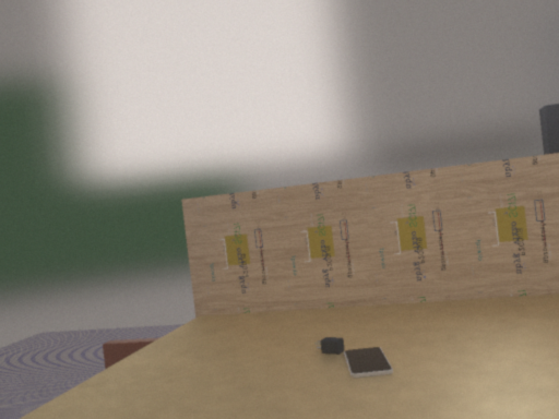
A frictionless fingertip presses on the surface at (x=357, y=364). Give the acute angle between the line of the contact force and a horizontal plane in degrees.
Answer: 90
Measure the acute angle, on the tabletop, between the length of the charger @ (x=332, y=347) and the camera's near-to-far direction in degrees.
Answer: 59
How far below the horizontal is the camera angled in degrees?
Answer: 1
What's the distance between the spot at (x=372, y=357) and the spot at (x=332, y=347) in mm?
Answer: 104
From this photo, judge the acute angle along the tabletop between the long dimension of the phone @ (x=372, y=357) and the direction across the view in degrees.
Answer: 88
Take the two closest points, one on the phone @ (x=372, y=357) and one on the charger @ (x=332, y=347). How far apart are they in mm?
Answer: 11
